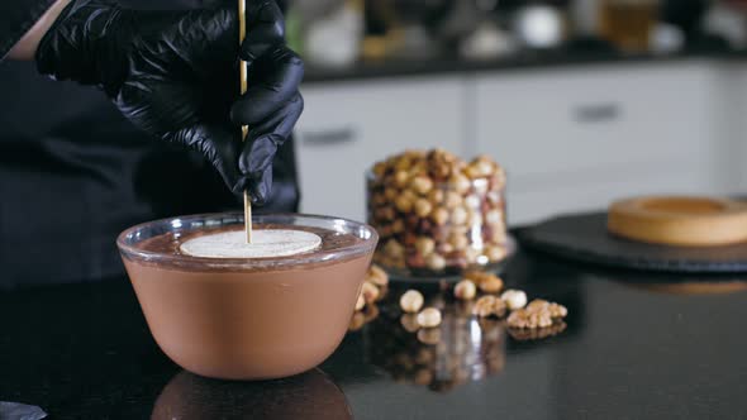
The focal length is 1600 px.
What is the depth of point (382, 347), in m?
0.983
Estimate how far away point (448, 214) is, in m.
1.145
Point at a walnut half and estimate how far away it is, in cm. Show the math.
Position in the image: (537, 315)
Opposite edges: (508, 320), (566, 309)
Size in the image = √((566 - 508)² + (320 - 309)²) = 59 px
Actual size ≈ 3.8 cm
Depth = focal length × actual size / size in the image = 1600 × 3.8 / 59 = 103.1 cm
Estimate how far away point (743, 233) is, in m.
1.235
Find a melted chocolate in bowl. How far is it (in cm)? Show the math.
Position in the image: (247, 295)
Opposite edges: (136, 292), (356, 295)
Size in the image = √((356 - 136)² + (295 - 292)²) = 220 px
Actual size ≈ 12.5 cm
Depth = focal length × actual size / size in the image = 1600 × 12.5 / 220 = 90.9 cm
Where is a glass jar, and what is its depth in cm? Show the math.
Position in the image: (437, 214)
Opposite edges: (369, 204), (505, 223)
Size in the image = √((505 - 369)² + (223 - 204)²) = 137 px
Actual size ≈ 10.0 cm
Depth = focal length × actual size / size in the image = 1600 × 10.0 / 137 = 116.8 cm
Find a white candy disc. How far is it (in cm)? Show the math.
Position in the image: (255, 248)
Opposite edges: (180, 247), (320, 240)
Size in the image = √((320 - 180)² + (247 - 240)²) = 140 px
Actual size ≈ 8.2 cm
Depth = focal length × actual size / size in the image = 1600 × 8.2 / 140 = 93.7 cm
